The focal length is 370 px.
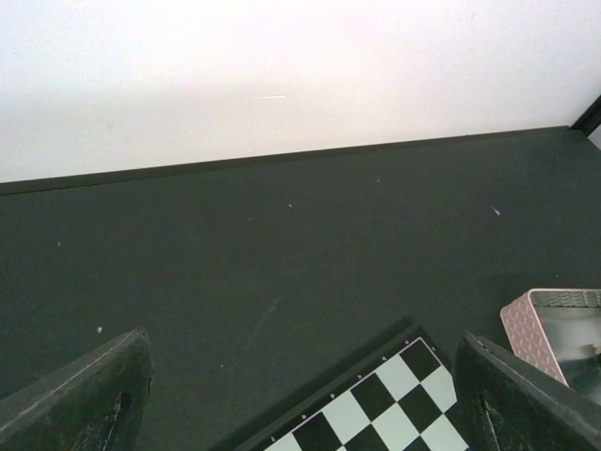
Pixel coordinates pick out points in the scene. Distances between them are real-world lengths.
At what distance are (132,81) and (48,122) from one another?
10.5cm

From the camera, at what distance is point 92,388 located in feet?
0.229

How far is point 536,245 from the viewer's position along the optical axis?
0.497m

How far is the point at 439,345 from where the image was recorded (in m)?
0.389

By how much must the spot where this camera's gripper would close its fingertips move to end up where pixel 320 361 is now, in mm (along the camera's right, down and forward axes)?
(18, 98, 265)

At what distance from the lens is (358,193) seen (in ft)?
1.655

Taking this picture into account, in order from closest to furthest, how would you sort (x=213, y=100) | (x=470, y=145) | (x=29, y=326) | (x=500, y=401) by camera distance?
(x=500, y=401) < (x=29, y=326) < (x=213, y=100) < (x=470, y=145)

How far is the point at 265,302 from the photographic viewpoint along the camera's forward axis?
1.274 feet

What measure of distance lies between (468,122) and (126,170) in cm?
54.5

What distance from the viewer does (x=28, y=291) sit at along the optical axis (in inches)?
14.05

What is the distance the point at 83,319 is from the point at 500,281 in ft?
1.530

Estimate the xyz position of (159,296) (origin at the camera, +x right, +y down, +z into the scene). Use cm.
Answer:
(-14.6, 7.0, 37.4)

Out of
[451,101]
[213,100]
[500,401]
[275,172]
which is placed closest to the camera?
[500,401]

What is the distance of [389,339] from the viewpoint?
385 millimetres

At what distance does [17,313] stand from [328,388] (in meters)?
0.300

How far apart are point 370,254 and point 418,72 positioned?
265 mm

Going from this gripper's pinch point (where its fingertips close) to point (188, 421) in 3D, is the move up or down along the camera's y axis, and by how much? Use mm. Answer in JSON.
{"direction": "down", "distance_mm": 133}

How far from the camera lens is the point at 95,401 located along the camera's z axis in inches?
2.80

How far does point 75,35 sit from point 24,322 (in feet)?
0.897

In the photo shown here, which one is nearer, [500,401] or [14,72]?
[500,401]

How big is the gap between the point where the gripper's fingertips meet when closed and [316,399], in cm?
25.8

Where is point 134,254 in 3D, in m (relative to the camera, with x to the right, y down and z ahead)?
(-0.182, 0.028, 0.398)

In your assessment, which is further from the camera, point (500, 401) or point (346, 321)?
point (346, 321)

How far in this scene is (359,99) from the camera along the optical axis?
0.511 metres

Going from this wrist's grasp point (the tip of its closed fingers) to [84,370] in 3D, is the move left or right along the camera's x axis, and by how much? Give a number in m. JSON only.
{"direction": "left", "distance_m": 0.042}

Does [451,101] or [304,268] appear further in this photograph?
[451,101]

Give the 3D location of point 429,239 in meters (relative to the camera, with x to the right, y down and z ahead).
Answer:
(0.165, 0.014, 0.474)
